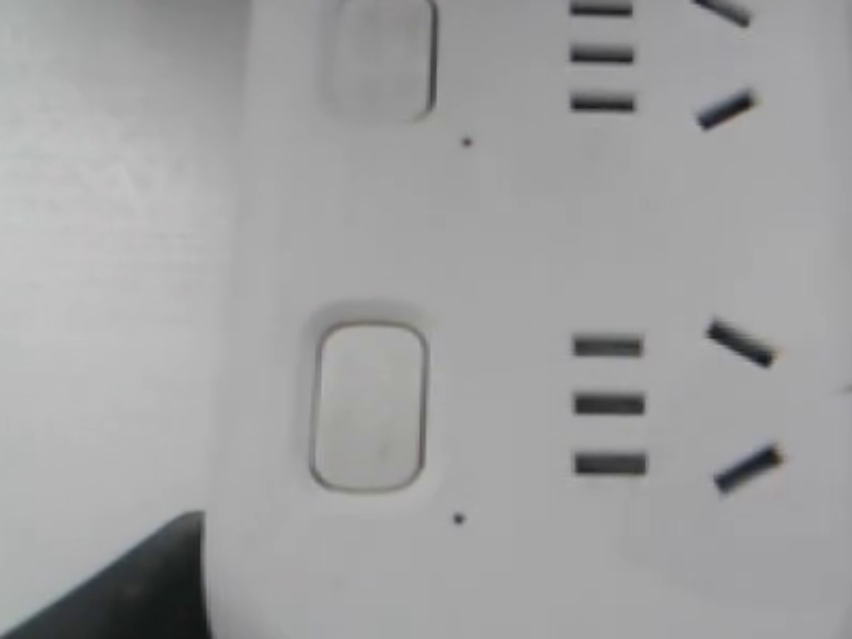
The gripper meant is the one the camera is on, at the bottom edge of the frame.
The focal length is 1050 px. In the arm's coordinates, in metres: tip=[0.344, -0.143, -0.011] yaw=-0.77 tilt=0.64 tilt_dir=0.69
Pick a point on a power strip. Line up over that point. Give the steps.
Power strip: pixel (548, 316)
Spot straight below the gripper: (557, 632)
Gap right in the picture: about -0.003 m
Gap up in the picture: about 0.032 m
Picture right, in the arm's axes = (cos(yaw), sin(yaw)) = (cos(-0.77), sin(-0.77)) = (0.718, -0.696)
Picture up, in the arm's axes = (-sin(yaw), cos(yaw)) = (0.696, 0.718)
Move = gap right * picture right + gap up * picture up = -0.003 * (0.718, -0.696) + 0.032 * (0.696, 0.718) = (0.020, 0.025) m
Goal = tip + move = (0.344, -0.143) + (0.020, 0.025) = (0.364, -0.118) m
Length of the move = sqrt(0.020^2 + 0.025^2) = 0.032 m
Lined up before the move (within 0.02 m)? 0.032 >= 0.02, so no
